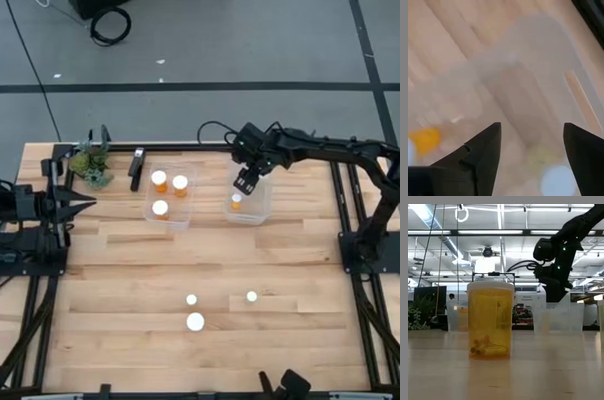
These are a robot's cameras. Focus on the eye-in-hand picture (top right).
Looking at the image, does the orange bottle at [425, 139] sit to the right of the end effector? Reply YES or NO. NO.
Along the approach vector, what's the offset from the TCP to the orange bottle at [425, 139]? Approximately 3.9 cm.
